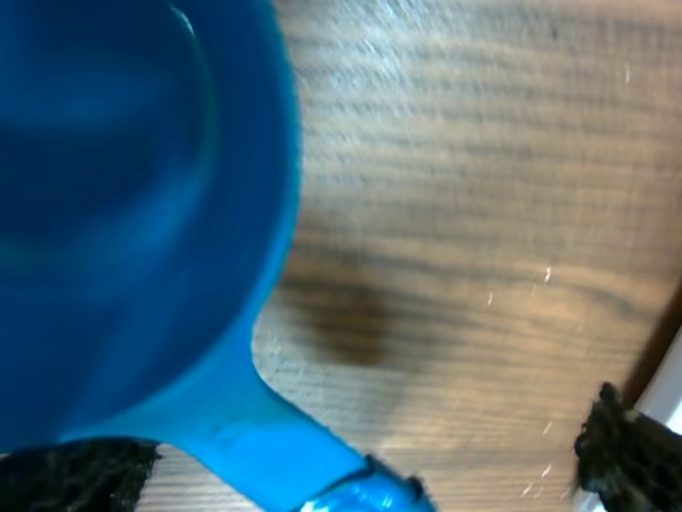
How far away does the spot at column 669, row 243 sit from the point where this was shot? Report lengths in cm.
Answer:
About 13.8 centimetres.
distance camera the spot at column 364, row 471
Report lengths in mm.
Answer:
Depth: 89 millimetres.
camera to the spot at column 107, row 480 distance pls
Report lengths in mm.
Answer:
Roughly 84 millimetres.
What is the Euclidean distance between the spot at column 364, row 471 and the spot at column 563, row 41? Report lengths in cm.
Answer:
Best guess: 10.8 centimetres.
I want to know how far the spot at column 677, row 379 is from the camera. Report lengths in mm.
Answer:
It's about 142 millimetres away.
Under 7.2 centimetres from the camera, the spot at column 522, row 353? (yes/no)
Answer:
No.
